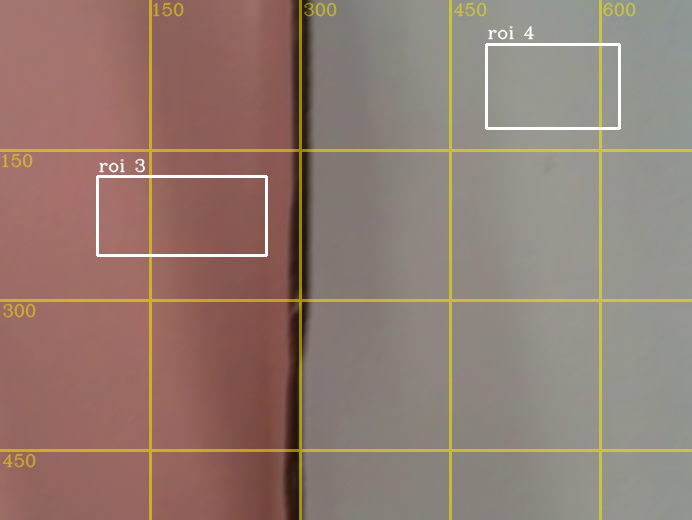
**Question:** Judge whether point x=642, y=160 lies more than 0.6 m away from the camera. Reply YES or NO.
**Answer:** NO

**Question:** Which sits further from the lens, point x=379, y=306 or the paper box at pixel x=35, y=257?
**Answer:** That's point x=379, y=306.

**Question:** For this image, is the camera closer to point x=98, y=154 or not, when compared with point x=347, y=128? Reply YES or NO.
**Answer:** YES

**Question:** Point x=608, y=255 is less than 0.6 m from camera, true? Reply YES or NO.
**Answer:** YES

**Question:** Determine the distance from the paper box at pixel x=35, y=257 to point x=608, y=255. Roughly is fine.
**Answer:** About 0.22 m.

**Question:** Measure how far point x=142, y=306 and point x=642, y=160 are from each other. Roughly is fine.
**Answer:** Around 0.22 m.

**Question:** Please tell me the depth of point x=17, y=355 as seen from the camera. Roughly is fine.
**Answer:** The camera is 0.18 m from point x=17, y=355.

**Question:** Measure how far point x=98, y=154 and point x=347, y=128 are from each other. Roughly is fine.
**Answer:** The distance is about 0.08 m.

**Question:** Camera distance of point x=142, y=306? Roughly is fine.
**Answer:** Around 0.19 m.

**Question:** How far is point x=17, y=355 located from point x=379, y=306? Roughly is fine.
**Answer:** Approximately 0.11 m.

